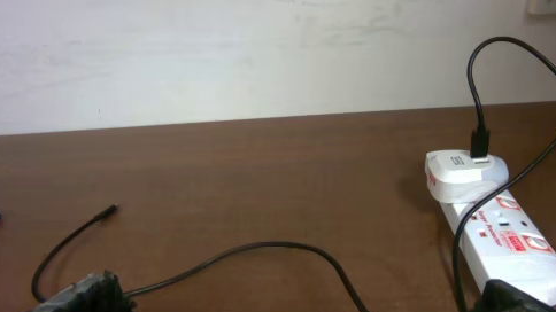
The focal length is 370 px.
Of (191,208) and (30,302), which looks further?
(191,208)

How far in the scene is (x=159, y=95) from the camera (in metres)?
0.634

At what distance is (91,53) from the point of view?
1.995 feet

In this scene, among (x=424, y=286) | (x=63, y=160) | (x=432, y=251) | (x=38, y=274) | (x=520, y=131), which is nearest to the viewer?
(x=424, y=286)

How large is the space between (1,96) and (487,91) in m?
0.810

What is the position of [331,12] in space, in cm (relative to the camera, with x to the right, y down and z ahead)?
(8.0, -21.5, 55.1)

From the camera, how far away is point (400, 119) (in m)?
0.581

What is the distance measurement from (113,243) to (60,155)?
0.904ft

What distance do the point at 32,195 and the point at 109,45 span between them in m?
0.253

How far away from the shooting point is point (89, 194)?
0.481m

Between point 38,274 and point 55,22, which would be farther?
point 55,22

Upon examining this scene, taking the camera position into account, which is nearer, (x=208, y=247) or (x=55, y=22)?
(x=208, y=247)

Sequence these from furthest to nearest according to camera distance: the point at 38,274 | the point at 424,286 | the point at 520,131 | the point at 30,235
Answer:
the point at 520,131 > the point at 30,235 > the point at 38,274 > the point at 424,286

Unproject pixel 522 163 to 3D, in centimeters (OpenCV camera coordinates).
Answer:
(30.2, 0.9, 43.9)

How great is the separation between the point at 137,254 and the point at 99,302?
30.3 cm

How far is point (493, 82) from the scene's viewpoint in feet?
1.906

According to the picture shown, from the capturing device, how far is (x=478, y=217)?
1.055 ft

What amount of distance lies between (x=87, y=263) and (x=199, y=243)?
0.106 m

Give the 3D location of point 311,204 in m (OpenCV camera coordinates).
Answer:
(0.038, 0.054, 0.413)

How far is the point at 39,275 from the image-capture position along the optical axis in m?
0.361

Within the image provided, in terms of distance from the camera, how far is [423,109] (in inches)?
23.93

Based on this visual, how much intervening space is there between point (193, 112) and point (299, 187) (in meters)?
0.284

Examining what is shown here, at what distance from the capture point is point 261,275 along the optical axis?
0.329 metres
